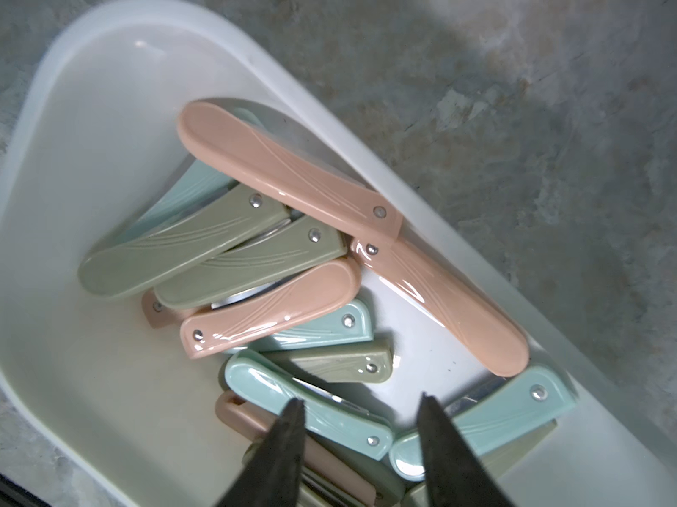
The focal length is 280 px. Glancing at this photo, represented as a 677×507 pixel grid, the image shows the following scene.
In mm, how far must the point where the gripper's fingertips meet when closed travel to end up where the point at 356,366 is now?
54

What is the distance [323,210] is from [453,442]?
0.09 m

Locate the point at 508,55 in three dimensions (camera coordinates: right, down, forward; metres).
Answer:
(0.071, -0.077, 0.114)

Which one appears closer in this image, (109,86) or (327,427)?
(109,86)

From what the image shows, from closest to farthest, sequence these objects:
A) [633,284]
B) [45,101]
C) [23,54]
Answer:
1. [45,101]
2. [633,284]
3. [23,54]

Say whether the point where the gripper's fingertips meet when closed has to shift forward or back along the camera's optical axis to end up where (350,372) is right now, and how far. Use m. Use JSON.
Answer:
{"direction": "forward", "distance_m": 0.056}

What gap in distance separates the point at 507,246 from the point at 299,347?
0.12 metres

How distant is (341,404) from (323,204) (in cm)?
10.5

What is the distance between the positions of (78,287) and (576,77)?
241 millimetres

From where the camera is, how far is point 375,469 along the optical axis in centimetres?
16.1

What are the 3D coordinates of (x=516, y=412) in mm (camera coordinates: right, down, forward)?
(85, 71, 131)

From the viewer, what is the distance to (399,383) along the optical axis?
156 millimetres

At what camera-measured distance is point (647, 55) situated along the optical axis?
105mm

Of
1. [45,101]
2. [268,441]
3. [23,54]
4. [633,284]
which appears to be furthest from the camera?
[23,54]

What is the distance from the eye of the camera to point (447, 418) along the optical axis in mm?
82

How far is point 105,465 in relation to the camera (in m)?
0.14

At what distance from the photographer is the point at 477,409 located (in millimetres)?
137

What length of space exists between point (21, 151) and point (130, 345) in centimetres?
9.5

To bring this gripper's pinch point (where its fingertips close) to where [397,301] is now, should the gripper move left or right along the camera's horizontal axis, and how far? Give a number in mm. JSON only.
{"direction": "right", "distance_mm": 24}

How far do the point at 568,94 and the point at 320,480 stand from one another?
21.3cm

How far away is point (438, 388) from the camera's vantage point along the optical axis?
0.500ft

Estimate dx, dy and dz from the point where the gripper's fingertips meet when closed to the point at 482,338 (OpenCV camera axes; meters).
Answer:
(0.060, -0.013, 0.032)

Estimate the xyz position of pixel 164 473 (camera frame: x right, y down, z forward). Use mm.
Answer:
(-85, 101, 146)

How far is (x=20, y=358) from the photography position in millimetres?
138

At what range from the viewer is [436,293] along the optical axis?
0.13 metres

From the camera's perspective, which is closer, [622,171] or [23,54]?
[622,171]

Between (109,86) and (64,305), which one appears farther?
(64,305)
